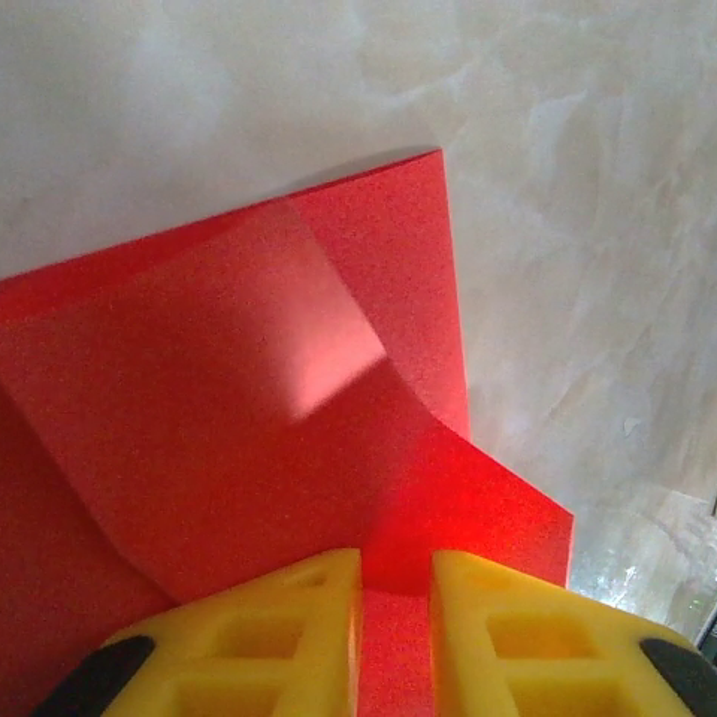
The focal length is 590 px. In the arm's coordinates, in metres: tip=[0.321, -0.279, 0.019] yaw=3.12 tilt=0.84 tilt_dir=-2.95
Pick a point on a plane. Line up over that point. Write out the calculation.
Plane: at (220, 448)
Where the gripper would land: (379, 569)
Gap right in the image ≈ -0.027 m
Gap up in the image ≈ 0.030 m
Image right, in the arm's axes = (cos(yaw), sin(yaw)) = (cos(3.12), sin(3.12)) = (-1.000, 0.022)
Image up, in the arm's axes = (-sin(yaw), cos(yaw)) = (-0.022, -1.000)
Move = gap right × image right + gap up × image up = -0.027 × (-1.000, 0.022) + 0.030 × (-0.022, -1.000) = (0.026, -0.031) m
New position = tip + move = (0.321, -0.279) + (0.026, -0.031) = (0.347, -0.310) m
Distance to move = √(0.026² + (-0.031)²) = 0.040 m
Lined up to begin with (within 0.02 m)? 0.040 ≥ 0.02, so no
